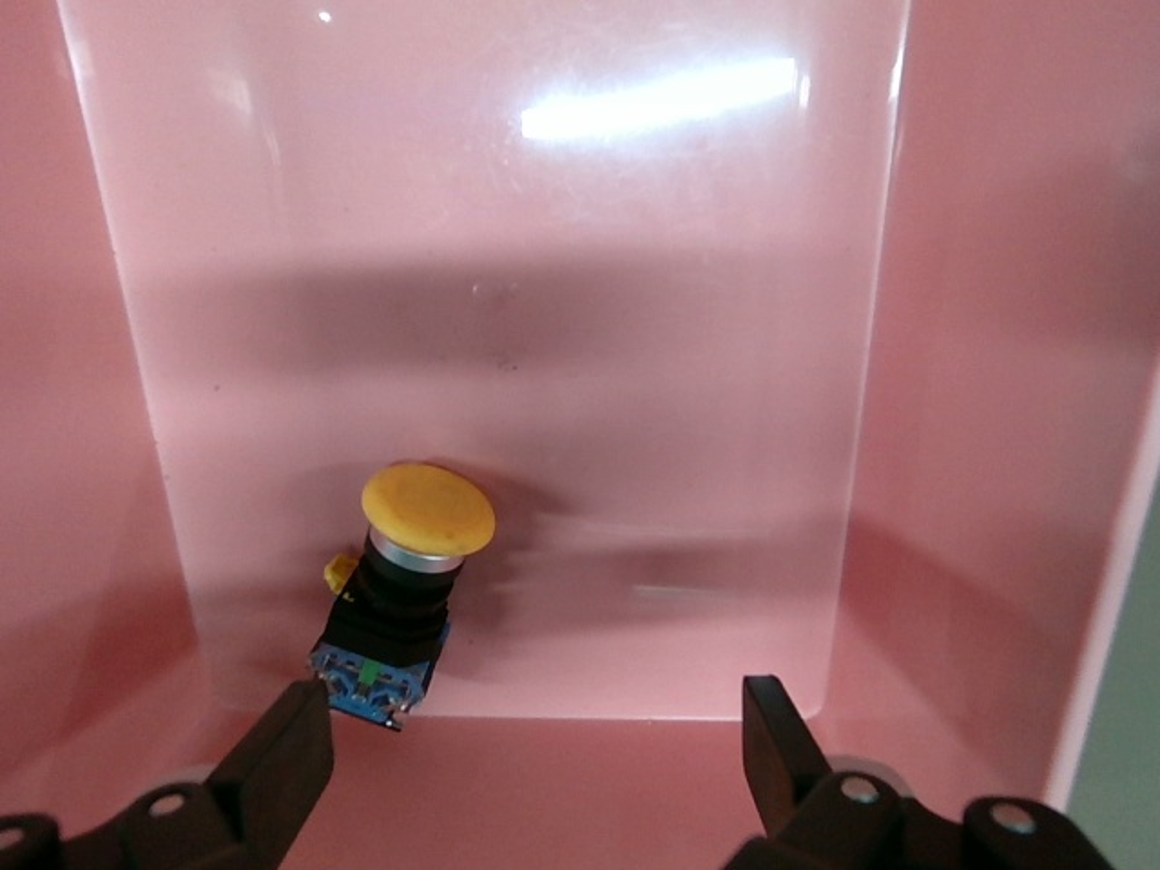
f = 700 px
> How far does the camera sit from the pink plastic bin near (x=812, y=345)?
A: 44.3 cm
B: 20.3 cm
B
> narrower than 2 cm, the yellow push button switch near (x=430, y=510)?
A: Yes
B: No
B
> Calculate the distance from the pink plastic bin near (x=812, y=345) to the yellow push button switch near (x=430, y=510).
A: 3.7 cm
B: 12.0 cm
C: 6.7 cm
B
